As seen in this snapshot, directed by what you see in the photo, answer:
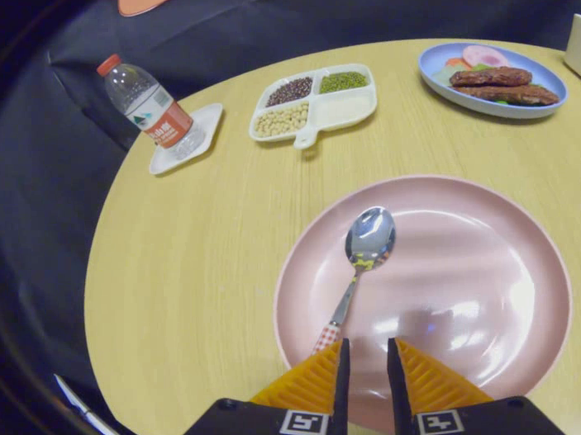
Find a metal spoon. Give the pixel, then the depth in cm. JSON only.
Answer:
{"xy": [368, 244], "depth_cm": 19.1}

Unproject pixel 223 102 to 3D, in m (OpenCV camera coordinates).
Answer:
(-0.140, -0.238, 0.441)

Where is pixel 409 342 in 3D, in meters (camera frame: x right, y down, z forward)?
(0.077, 0.100, 0.152)

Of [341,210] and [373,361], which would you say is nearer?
[373,361]

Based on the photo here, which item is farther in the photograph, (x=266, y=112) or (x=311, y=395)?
(x=266, y=112)

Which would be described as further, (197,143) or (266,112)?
(197,143)

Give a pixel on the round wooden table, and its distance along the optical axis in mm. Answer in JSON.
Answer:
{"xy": [188, 257], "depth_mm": 283}

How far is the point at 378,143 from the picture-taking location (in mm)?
255

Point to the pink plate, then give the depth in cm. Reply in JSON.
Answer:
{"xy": [494, 257], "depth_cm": 15.0}

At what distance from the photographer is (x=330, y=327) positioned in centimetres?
17.2

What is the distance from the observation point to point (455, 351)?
13.3 cm

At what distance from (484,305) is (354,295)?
0.317 feet

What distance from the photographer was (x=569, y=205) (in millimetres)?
137

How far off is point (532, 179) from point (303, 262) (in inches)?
8.86

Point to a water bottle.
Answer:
(151,108)

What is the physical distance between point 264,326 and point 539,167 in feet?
1.014

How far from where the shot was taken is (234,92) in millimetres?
452

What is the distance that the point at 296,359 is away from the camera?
0.527 ft

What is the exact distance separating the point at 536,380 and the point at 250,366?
225mm

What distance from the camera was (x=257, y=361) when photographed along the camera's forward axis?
7.72 inches

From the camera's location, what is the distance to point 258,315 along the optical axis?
0.215m
